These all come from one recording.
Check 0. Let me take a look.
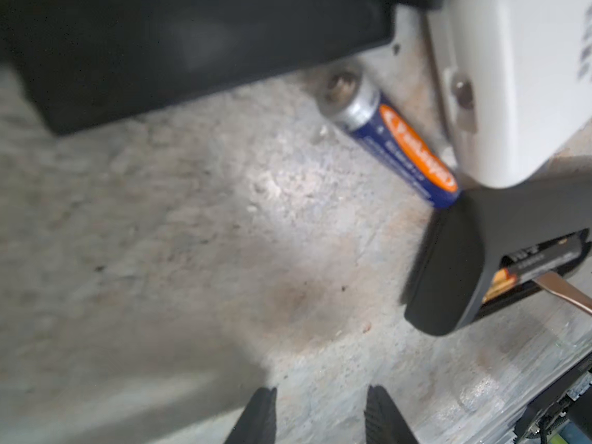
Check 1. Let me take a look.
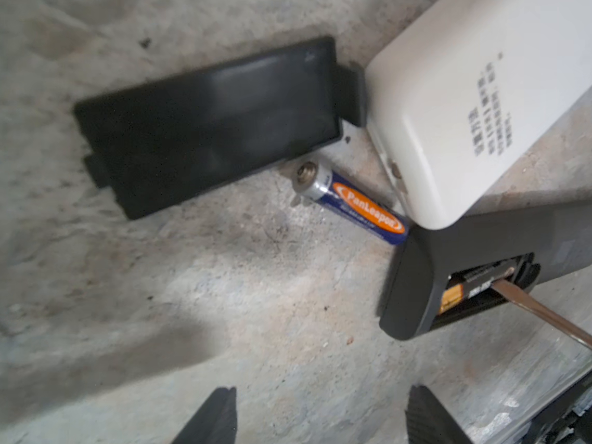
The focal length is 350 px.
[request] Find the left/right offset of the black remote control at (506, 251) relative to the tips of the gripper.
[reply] Roughly 7.4 cm right for the black remote control at (506, 251).
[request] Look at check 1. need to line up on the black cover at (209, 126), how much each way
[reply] Move 2.3 cm left and 6.9 cm up.
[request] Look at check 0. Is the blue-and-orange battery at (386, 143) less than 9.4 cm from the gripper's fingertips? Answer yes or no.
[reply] yes
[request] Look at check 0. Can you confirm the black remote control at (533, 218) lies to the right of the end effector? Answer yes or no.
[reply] yes
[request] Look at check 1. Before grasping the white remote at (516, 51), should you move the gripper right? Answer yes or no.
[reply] yes
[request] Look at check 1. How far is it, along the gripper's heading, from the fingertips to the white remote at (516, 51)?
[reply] About 3.2 cm.
